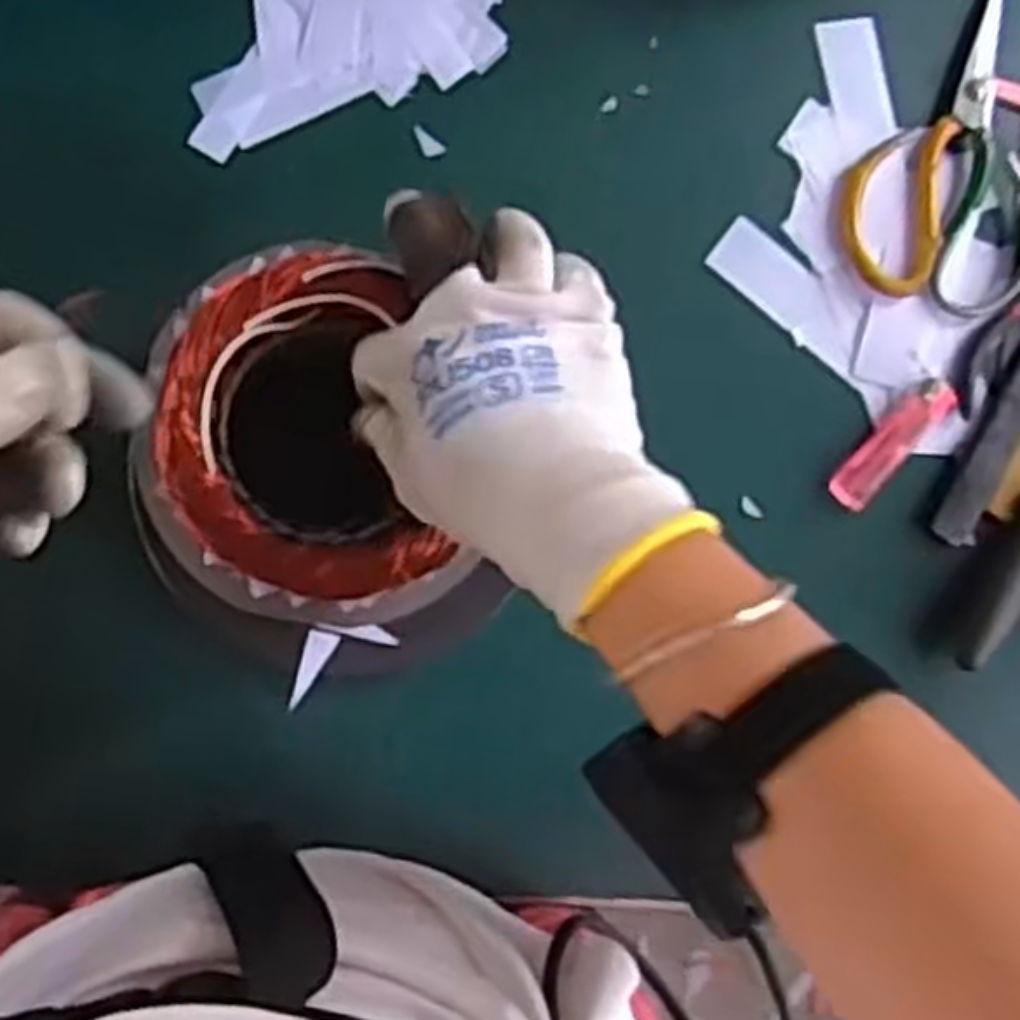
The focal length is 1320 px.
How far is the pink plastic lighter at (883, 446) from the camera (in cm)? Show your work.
Opposite edges: (946, 381), (834, 503)
Physical size ≈ 8.3 cm
Size in the image = sqrt((946 - 834)^2 + (503 - 381)^2) = 166 px
Distance from the camera = focal length * physical size / size in the image = 1320 * 8.3 / 166 = 66.0 cm
